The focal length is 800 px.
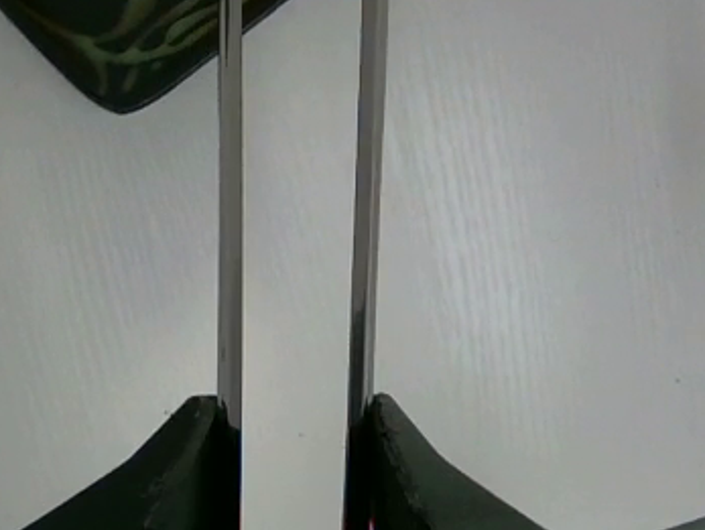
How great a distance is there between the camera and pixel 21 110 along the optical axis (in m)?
0.298

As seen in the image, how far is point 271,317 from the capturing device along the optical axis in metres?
0.335

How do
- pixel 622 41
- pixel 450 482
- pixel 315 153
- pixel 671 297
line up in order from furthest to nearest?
pixel 671 297 > pixel 622 41 > pixel 315 153 > pixel 450 482

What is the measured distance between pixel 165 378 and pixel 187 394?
0.012m

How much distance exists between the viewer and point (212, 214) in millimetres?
322

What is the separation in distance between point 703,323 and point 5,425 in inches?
12.59

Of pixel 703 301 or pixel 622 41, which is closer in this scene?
pixel 622 41

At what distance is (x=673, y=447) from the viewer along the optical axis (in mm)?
394

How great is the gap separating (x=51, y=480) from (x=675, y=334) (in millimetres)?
291

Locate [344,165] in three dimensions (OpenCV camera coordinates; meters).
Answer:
(-0.004, -0.041, 0.333)

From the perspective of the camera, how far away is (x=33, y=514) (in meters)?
0.322

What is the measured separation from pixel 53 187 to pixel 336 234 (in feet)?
0.380

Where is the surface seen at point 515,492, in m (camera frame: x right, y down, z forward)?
(0.076, 0.108, 0.376)

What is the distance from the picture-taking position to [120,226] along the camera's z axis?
1.031 ft

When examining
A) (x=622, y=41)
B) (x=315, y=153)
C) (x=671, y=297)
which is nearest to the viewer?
(x=315, y=153)

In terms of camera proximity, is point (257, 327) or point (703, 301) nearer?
point (257, 327)

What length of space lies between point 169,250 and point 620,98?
205 millimetres

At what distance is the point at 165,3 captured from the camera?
0.960 ft

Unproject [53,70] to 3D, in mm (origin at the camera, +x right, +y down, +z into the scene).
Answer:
(-114, -75, 299)

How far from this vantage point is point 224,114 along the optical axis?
31.8cm

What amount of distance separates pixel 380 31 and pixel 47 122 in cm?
13.6

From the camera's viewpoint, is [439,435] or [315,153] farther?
[439,435]

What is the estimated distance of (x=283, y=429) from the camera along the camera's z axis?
0.344 metres
